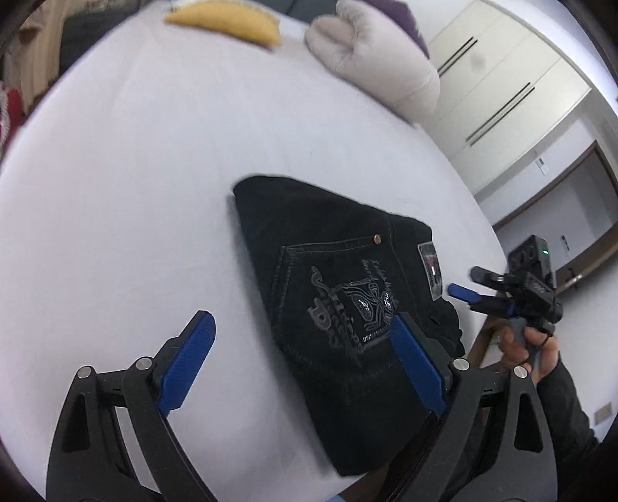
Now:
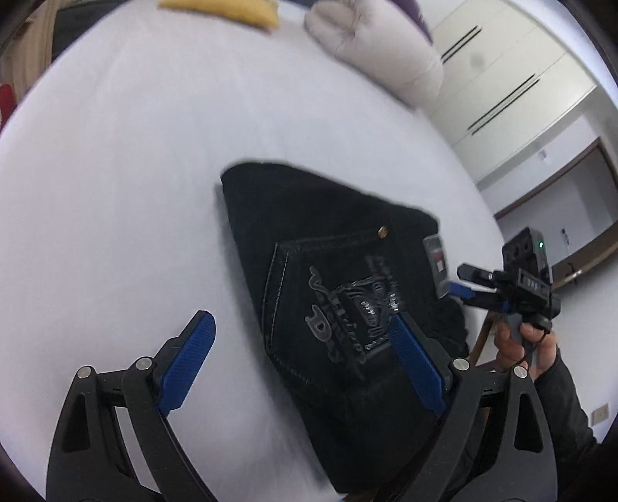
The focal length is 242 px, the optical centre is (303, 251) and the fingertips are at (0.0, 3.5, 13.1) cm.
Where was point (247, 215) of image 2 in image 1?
[256, 222]
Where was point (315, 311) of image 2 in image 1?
[317, 304]
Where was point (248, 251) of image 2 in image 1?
[258, 253]
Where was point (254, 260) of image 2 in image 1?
[263, 261]
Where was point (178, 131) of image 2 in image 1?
[191, 145]
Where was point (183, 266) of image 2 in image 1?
[199, 266]
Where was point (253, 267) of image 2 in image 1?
[262, 267]
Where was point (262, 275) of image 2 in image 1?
[270, 273]
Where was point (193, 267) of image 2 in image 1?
[208, 267]
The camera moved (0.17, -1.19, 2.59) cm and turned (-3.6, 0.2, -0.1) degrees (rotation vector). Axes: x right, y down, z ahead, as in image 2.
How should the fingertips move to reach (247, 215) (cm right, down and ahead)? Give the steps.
Match in image 1: (256, 222)
Lens distortion: too large to triangulate
Estimated depth ≈ 18.7 cm
Right of the camera ≈ -4.5 cm
Down from the camera ≈ -2.8 cm
From the fingertips = (right, down, depth) - fingertips = (-4.5, -2.8, 18.7) - (0.0, 3.5, 13.1) = (-4.5, -6.3, 5.6) cm
Is that point where the fingertips would close? no
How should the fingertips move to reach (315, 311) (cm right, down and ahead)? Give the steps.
Match in image 1: (317, 304)
Lens distortion: small
Corrected for the turn = (317, 304) rotated by (3.6, -0.2, 0.1) degrees = (316, 288)
Parallax in y = 288 - 311 = -23 px
Pixels from centre = 288 - 251 = 37 px
Depth = (focal length · move down - pixels from centre · move ahead) / parallax = (242 · (-1.19) - 37 · 2.59) / (-23) = (-287.98 - 95.83) / (-23) = -383.81 / (-23) = 16.7 cm
Right of the camera ≈ 0.9 cm
Down from the camera ≈ 4.3 cm
From the fingertips = (right, down, depth) - fingertips = (0.9, 4.3, 16.7) - (0.0, 3.5, 13.1) = (0.9, 0.8, 3.6) cm
Is that point where the fingertips would close? no
